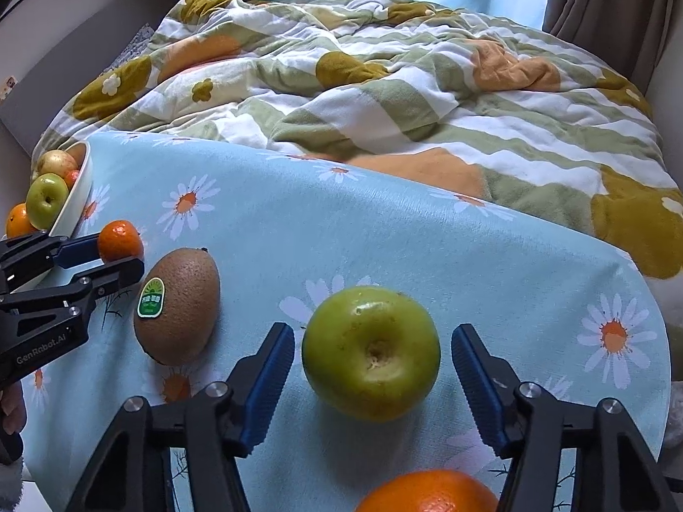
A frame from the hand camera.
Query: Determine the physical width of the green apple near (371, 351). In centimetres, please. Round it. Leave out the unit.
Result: 5
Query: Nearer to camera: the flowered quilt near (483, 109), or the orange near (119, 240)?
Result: orange
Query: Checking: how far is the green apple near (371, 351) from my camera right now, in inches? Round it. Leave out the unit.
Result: 4
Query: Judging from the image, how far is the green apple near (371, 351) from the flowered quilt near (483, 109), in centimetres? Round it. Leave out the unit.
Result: 55
